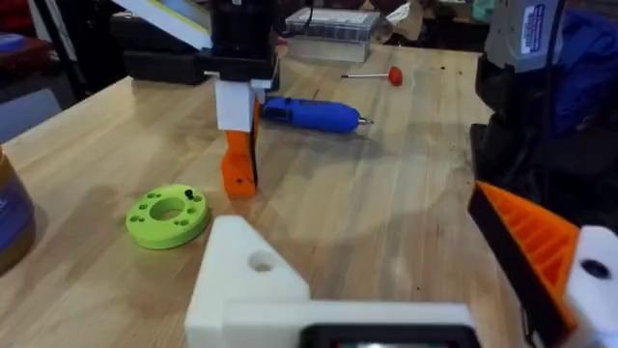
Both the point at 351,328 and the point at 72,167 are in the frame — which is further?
the point at 72,167

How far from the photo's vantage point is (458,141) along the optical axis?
540 millimetres

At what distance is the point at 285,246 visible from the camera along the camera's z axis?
0.375 m

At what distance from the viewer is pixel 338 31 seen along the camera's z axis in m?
0.777

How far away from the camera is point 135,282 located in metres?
0.340

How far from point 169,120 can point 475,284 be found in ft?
1.699

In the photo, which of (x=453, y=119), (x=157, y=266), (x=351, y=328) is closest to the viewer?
(x=351, y=328)

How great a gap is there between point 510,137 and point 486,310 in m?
0.208

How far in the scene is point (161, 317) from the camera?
1.020 ft

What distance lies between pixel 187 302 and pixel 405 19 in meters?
1.582

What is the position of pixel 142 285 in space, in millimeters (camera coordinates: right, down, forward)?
(-157, 104, 337)

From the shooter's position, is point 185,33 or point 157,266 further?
point 157,266

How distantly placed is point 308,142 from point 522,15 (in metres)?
0.306

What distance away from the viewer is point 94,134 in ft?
1.859

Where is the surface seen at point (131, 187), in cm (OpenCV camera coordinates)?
(-22.7, 1.2, 45.8)

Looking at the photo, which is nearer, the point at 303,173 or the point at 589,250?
the point at 589,250

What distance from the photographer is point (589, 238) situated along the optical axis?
15.0 cm

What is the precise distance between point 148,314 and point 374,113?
0.462 metres

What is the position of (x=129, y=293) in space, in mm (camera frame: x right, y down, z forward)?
(-166, 109, 330)

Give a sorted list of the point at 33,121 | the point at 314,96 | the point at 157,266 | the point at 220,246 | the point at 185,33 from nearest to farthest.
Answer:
the point at 220,246
the point at 185,33
the point at 157,266
the point at 314,96
the point at 33,121

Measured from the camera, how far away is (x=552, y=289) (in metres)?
0.136

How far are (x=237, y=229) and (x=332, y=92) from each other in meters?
0.577

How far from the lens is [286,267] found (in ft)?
0.436
